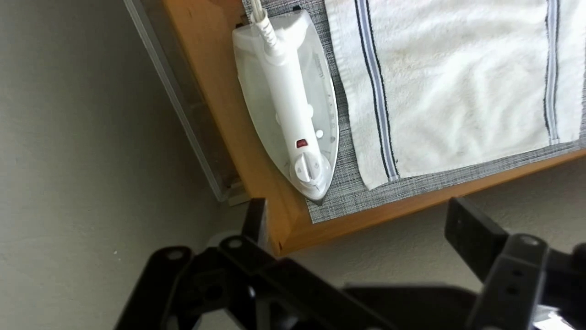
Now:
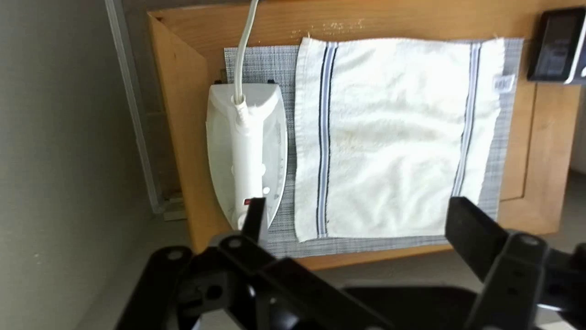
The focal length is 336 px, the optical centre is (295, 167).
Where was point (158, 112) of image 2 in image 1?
[200, 103]
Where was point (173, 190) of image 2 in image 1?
[233, 176]
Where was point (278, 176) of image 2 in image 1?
[329, 115]
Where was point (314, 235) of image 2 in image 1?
[384, 180]
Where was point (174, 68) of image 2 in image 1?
[193, 28]
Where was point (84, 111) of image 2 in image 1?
[129, 111]
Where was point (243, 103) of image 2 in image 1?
[266, 20]
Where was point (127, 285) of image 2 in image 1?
hidden
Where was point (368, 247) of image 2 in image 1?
[450, 182]
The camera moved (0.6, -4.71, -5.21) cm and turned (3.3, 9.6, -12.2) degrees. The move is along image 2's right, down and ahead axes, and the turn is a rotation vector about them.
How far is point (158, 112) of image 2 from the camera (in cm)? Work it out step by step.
Same point in image 1: (200, 103)
Lens distortion: small
With the camera's turn undone = (200, 103) rotated by (-3.3, -9.6, 12.2) degrees = (152, 94)
Parallax in y = 94 - 112 = -18 px
Pixels from centre = 94 - 167 = -73 px
Depth = (focal length * move down - pixels from centre * move ahead) / parallax = (336 * (-4.71) - (-73) * (-5.21)) / (-18) = (-1582.56 - 380.33) / (-18) = -1962.89 / (-18) = 109.0 cm
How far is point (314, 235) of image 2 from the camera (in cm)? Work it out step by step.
Same point in image 1: (384, 180)
Lens distortion: small
With the camera's turn undone = (384, 180) rotated by (-3.3, -9.6, 12.2) degrees = (320, 211)
Parallax in y = 211 - 235 = -24 px
Pixels from centre = 211 - 167 = 44 px
Depth = (focal length * move down - pixels from centre * move ahead) / parallax = (336 * (-4.71) - 44 * (-5.21)) / (-24) = (-1582.56 - (-229.24)) / (-24) = -1353.32 / (-24) = 56.4 cm
